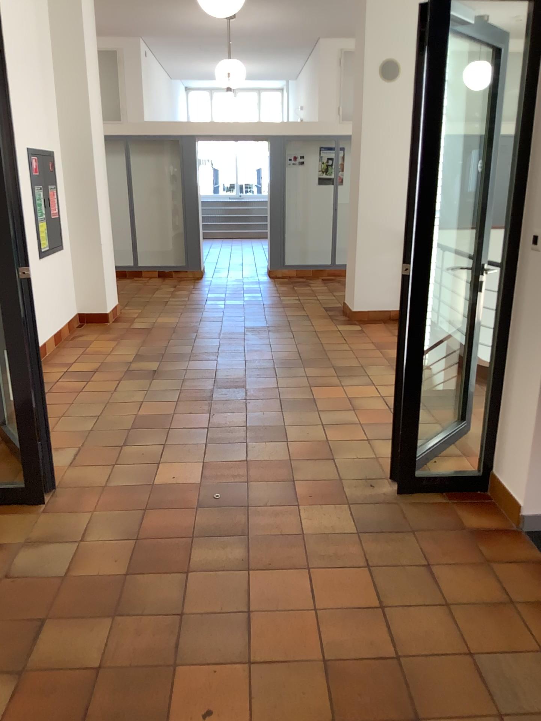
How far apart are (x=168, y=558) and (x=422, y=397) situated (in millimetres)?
2175

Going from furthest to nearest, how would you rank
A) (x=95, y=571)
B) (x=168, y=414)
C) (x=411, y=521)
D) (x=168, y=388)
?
(x=168, y=388)
(x=168, y=414)
(x=411, y=521)
(x=95, y=571)

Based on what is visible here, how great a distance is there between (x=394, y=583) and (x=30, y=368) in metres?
1.88

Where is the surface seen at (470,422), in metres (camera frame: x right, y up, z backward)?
(1.20, -0.37, -3.59)

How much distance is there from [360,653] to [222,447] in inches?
68.7

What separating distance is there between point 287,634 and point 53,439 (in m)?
2.19

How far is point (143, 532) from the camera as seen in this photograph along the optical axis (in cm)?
277

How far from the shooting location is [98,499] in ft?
10.0

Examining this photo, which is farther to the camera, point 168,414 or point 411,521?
point 168,414

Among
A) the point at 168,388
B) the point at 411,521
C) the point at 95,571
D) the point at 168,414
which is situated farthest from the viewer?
the point at 168,388

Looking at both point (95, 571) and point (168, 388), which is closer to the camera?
point (95, 571)

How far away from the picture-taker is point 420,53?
260cm

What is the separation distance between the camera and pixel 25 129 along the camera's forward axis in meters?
4.37

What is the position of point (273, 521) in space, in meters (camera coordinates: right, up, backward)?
(0.01, -0.77, -2.87)

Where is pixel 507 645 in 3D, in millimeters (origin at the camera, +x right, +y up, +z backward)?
(828, -997, -2107)

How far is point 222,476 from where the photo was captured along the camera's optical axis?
3.30 metres

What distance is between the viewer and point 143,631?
85.4 inches

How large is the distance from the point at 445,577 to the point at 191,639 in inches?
41.2

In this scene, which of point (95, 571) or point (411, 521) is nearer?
point (95, 571)

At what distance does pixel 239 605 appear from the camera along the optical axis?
7.54ft

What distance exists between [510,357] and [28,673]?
2.33 m

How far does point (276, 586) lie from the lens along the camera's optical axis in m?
2.41

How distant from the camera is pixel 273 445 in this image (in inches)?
145
